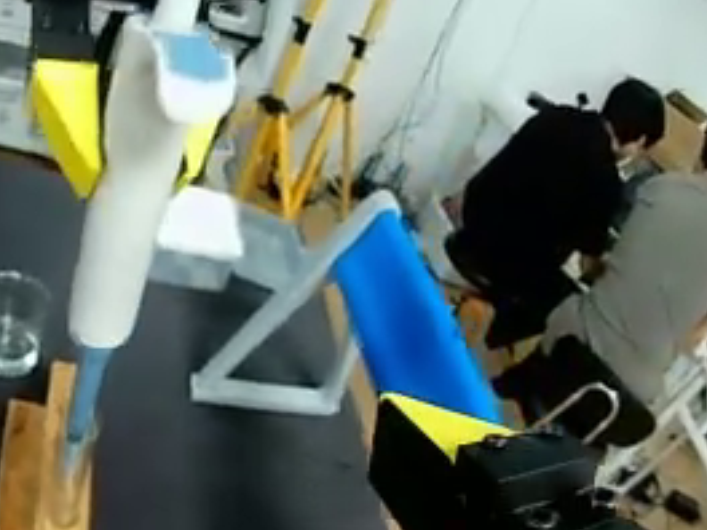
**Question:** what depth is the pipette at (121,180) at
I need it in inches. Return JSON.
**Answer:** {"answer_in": 5.9}

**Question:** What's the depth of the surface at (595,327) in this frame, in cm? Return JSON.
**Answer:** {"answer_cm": 127.7}

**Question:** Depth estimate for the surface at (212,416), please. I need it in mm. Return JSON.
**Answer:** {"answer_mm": 541}

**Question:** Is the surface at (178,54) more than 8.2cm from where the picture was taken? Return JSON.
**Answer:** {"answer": true}

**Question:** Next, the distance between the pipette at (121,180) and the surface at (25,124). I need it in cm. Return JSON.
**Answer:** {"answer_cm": 194.0}

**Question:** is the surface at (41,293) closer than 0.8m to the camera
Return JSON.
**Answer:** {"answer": true}

